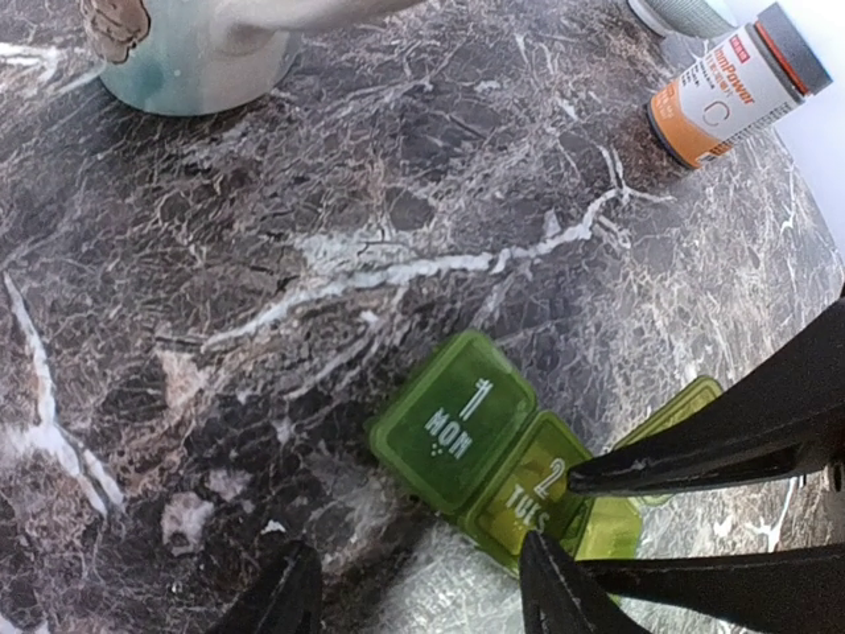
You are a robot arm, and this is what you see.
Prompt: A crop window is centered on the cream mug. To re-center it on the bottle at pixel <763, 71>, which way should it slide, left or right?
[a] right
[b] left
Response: [a]

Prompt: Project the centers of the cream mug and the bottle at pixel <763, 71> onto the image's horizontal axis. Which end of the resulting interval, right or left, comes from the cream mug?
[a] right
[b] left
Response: [b]

